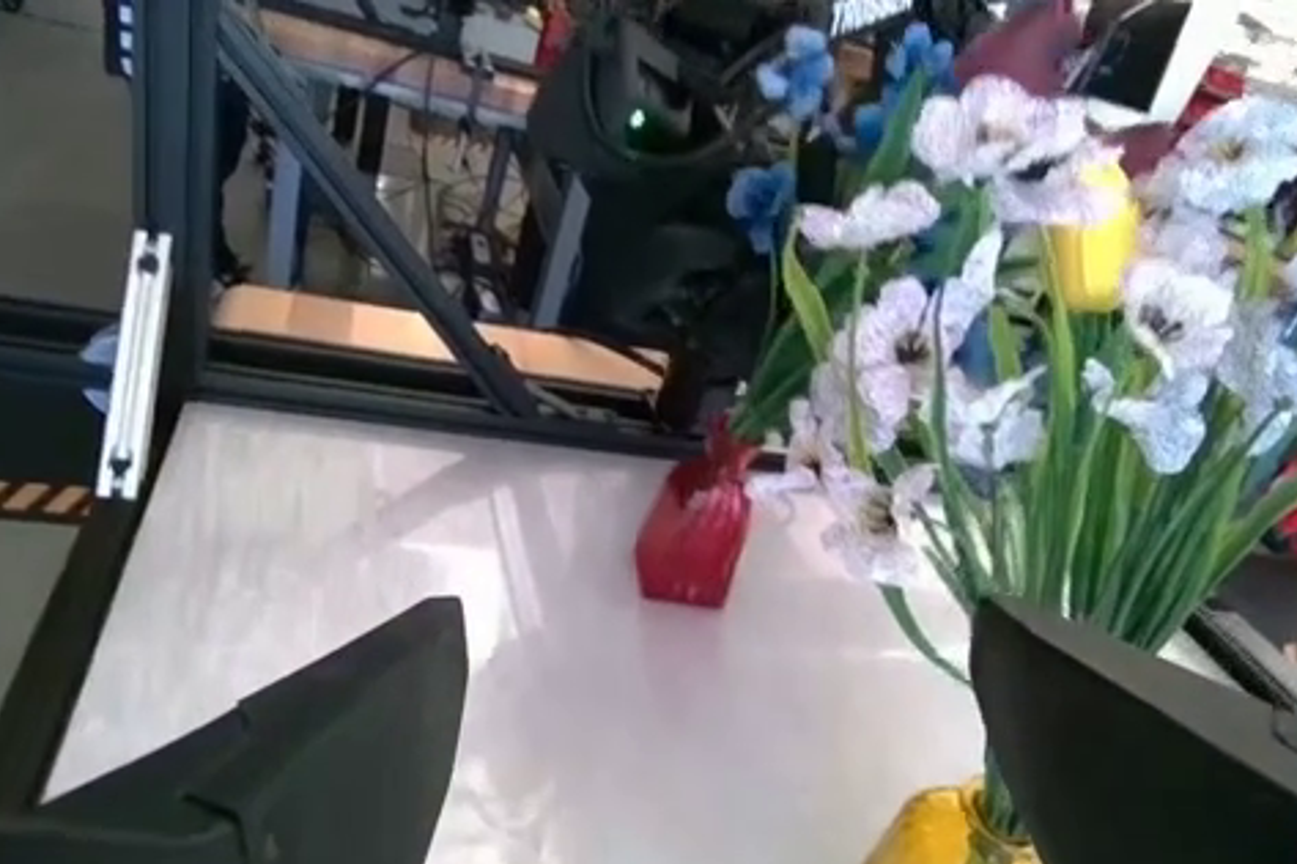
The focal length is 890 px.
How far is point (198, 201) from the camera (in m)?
0.51
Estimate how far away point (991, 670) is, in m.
0.10
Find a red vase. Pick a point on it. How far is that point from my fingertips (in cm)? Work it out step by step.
Where the fingertips would meet: at (720, 640), depth ≈ 10.9 cm
Red vase: at (700, 517), depth ≈ 52.2 cm
Forward = object depth − fingertip depth = 52.2 − 10.9 = 41.3 cm
Right of the fingertips ≈ 2.8 cm
Down from the fingertips ≈ -0.2 cm
Distance = √(forward² + right² + down²) = √(41.3² + 2.8² + (-0.2)²) = 41.4 cm
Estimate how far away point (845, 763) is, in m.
0.47
